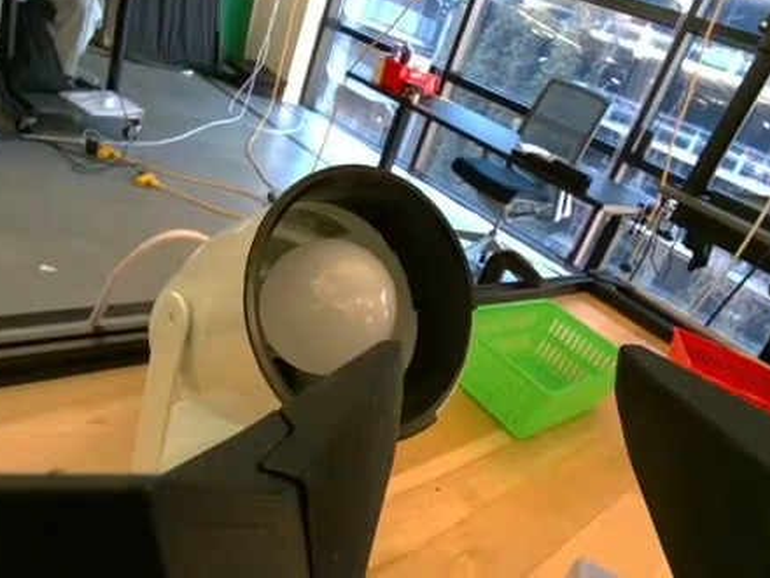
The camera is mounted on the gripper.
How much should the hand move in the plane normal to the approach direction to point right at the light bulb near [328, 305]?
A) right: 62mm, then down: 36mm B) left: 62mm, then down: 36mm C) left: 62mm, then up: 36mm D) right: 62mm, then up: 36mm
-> B
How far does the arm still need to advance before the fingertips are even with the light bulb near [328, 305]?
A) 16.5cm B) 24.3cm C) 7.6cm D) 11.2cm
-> D
